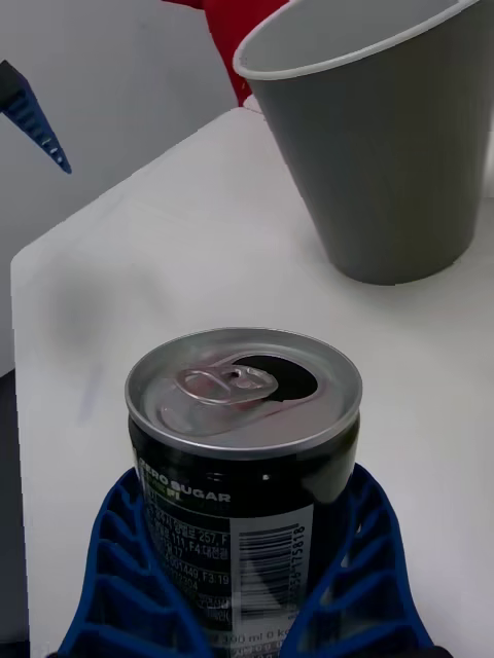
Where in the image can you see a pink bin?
No pink bin in view, so I can't say.
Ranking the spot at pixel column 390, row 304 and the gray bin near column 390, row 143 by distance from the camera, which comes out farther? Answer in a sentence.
Of the pair the spot at pixel column 390, row 304 and the gray bin near column 390, row 143, the one farther out is the spot at pixel column 390, row 304.
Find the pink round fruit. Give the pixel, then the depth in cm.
This photo doesn't show any pink round fruit.
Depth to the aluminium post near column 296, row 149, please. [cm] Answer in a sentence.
This image doesn't seem to have an aluminium post in it.
